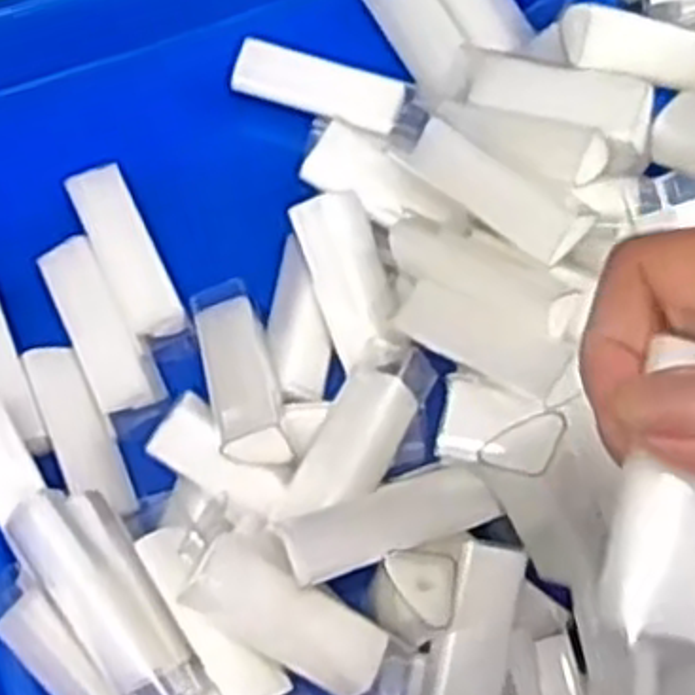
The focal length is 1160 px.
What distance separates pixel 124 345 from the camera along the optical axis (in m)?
0.36

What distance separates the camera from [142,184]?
38.8cm

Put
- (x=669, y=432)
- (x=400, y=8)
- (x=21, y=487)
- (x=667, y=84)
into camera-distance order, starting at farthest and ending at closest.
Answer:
(x=400, y=8) → (x=667, y=84) → (x=21, y=487) → (x=669, y=432)

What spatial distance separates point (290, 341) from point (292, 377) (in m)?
0.01

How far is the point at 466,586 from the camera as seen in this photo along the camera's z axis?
297 millimetres

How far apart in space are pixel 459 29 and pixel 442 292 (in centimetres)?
10.9

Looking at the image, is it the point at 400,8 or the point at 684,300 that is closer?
the point at 684,300

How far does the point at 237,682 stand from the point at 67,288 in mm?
134

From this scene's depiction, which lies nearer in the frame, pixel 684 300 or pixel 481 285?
pixel 684 300

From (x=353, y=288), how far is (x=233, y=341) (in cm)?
3.9

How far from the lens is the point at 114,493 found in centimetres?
34.2

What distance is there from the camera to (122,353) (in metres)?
0.36

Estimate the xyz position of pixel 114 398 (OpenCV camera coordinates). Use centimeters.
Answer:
(-7.1, 1.6, 35.2)

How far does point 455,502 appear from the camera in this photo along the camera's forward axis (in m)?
0.33

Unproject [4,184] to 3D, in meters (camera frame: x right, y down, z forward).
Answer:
(-0.111, -0.052, 0.375)

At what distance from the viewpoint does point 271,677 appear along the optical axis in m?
0.31

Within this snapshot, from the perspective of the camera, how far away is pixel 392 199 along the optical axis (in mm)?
359

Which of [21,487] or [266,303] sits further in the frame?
[266,303]

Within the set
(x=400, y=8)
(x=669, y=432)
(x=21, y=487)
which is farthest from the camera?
(x=400, y=8)

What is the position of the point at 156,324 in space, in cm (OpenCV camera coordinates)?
(-6.0, -0.7, 36.1)

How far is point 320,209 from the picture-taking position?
1.152 ft

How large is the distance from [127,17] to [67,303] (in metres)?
0.11
